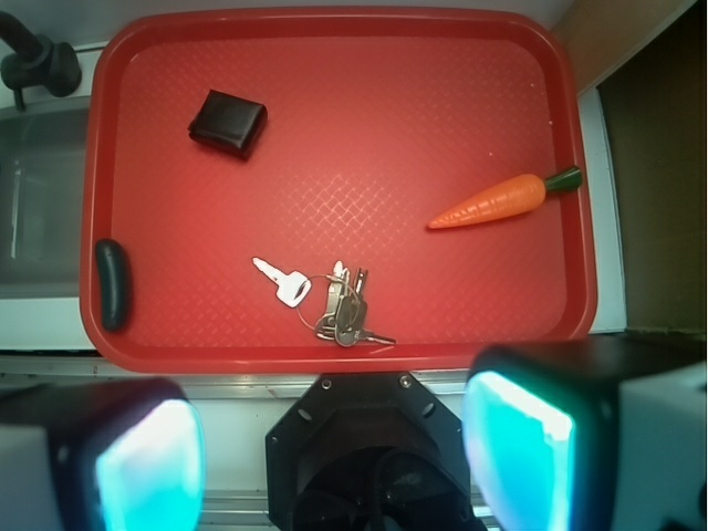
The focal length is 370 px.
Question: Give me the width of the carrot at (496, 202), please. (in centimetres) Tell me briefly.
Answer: The breadth of the carrot at (496, 202) is about 2.7 centimetres.

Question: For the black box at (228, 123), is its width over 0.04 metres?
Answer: Yes

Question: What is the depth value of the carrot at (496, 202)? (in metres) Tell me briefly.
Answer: Relative to the camera, the carrot at (496, 202) sits at a depth of 0.284 metres.

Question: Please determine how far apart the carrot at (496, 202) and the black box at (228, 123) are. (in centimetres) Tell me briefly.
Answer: The distance from the carrot at (496, 202) to the black box at (228, 123) is 22.0 centimetres.

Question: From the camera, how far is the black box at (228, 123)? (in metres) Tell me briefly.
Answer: The distance from the camera to the black box at (228, 123) is 0.284 metres.

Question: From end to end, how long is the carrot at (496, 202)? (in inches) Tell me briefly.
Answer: The span of the carrot at (496, 202) along its longest direction is 5.1 inches.

